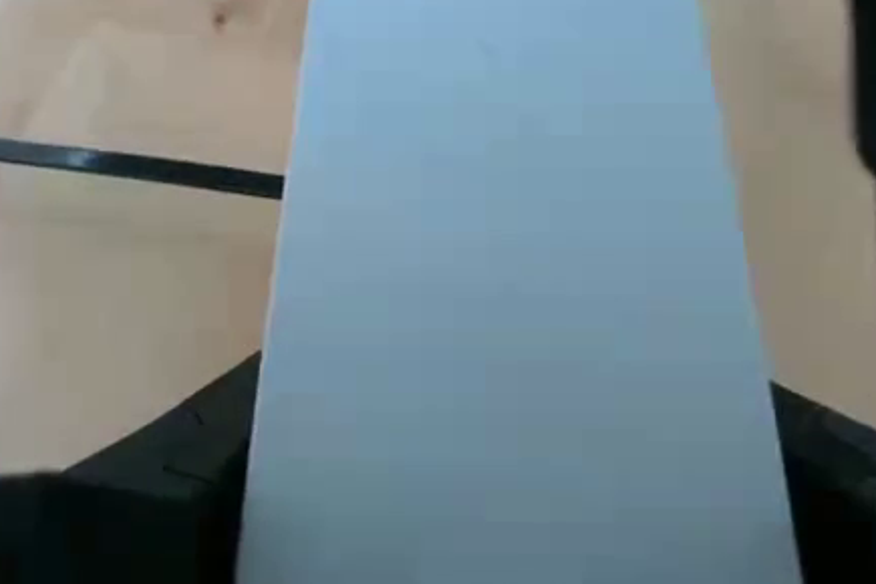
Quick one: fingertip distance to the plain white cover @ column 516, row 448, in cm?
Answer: Close to 4.2 centimeters.
